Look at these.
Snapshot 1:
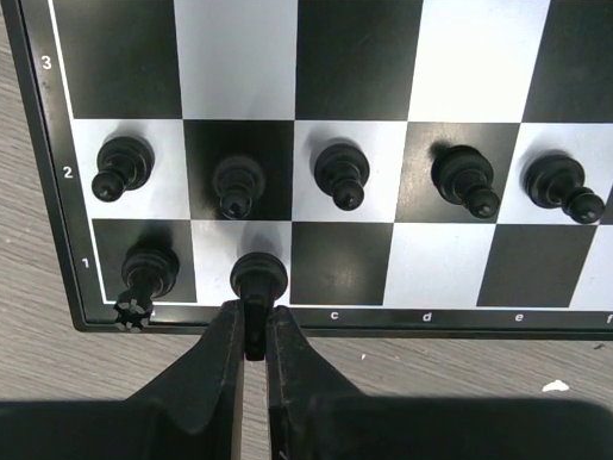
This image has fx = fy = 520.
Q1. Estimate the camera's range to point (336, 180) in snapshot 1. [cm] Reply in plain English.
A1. The depth of point (336, 180) in snapshot 1 is 14.2 centimetres.

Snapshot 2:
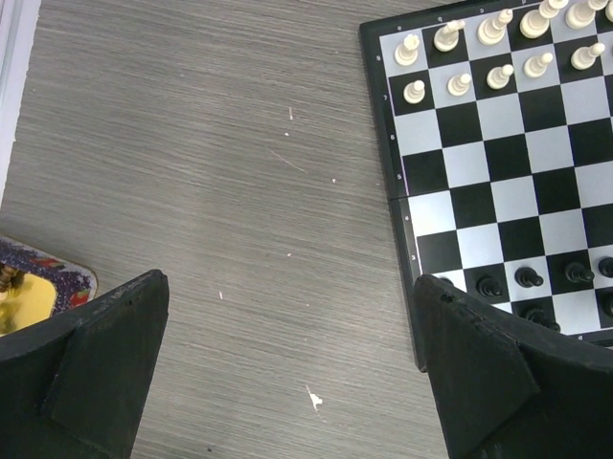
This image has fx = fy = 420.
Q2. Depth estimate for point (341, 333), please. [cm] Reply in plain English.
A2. From where the picture was taken, point (341, 333) is about 35.1 centimetres away.

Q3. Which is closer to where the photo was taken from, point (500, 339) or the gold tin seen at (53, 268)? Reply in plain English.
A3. Point (500, 339) and the gold tin seen at (53, 268) differ in depth, and the closer of them is point (500, 339).

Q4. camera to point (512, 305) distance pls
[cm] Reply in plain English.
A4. In camera coordinates, point (512, 305) has a depth of 32.5 centimetres.

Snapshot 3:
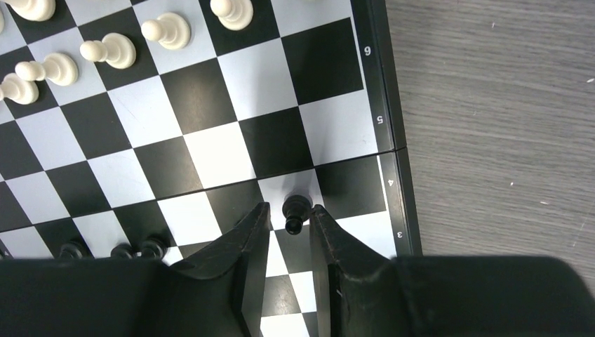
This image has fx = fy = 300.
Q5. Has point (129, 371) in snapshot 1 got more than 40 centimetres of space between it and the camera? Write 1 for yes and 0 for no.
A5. 0

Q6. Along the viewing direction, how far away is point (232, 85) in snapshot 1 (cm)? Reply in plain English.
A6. The camera sees point (232, 85) in snapshot 1 at a depth of 14.1 centimetres.

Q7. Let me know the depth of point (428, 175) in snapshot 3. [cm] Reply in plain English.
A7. The distance between the lens and point (428, 175) in snapshot 3 is 16.8 centimetres.

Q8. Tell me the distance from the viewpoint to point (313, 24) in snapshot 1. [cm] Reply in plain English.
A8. The depth of point (313, 24) in snapshot 1 is 13.5 centimetres.

